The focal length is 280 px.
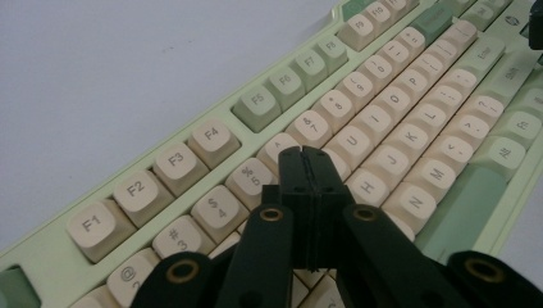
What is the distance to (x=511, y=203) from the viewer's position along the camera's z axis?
12.5 cm

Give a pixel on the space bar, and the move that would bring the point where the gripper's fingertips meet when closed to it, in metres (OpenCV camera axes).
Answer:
[462,211], offset (0.072, 0.017, 0.005)

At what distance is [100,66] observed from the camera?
196mm

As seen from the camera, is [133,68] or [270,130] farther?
[133,68]

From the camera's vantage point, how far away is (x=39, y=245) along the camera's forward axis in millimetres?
105

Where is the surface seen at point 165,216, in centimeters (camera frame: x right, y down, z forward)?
(-4.3, 2.5, 11.2)

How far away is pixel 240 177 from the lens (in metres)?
0.116

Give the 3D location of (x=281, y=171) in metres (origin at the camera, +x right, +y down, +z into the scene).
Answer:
(0.003, 0.005, 0.086)

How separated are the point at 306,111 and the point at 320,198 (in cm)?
7.6

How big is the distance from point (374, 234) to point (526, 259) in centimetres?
13.0

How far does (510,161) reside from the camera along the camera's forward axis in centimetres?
13.1

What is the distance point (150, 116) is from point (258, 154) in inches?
3.55

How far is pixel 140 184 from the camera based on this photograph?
0.109m

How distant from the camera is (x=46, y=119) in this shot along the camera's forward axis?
0.562 ft

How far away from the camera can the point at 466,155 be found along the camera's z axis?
13.1 centimetres

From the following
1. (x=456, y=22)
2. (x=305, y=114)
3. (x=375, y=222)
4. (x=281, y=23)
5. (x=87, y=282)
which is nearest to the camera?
(x=375, y=222)

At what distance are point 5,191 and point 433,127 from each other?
0.225 meters

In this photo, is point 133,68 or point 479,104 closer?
point 479,104
